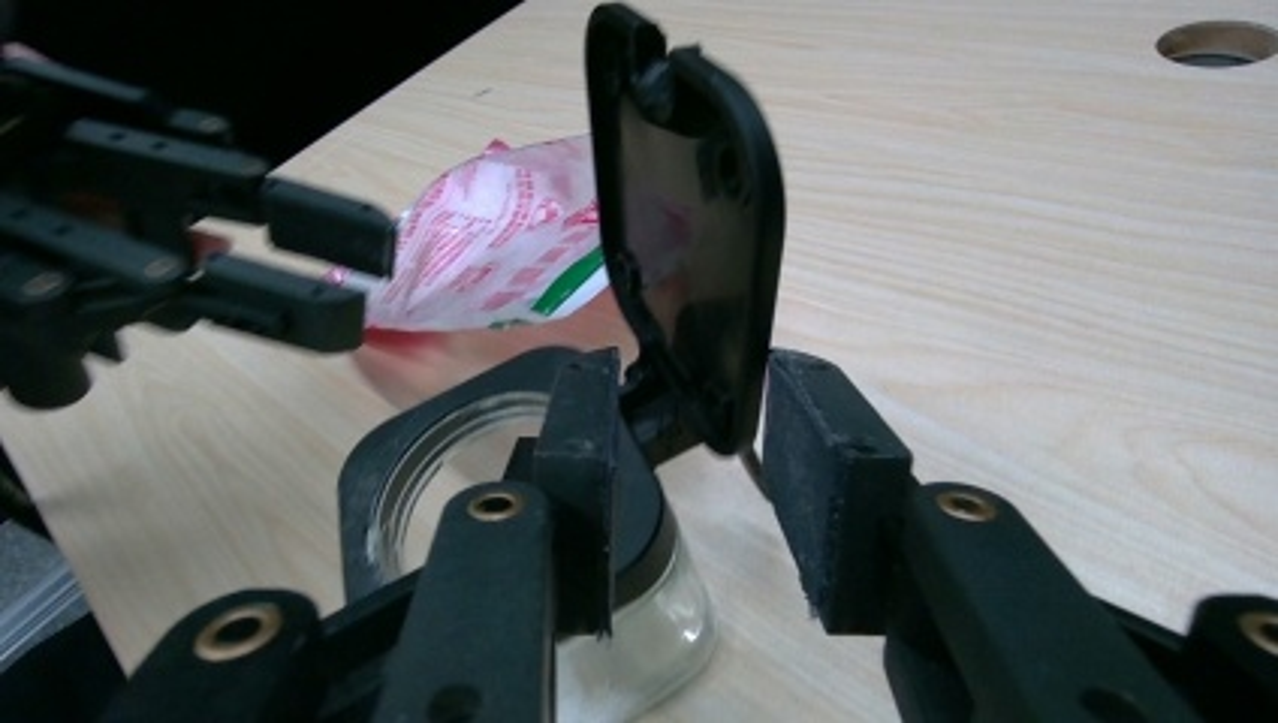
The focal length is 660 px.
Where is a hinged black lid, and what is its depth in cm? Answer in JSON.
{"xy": [685, 227], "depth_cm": 11.7}
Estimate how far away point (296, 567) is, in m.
0.25
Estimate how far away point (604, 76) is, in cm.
13.2
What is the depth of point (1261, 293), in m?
0.23
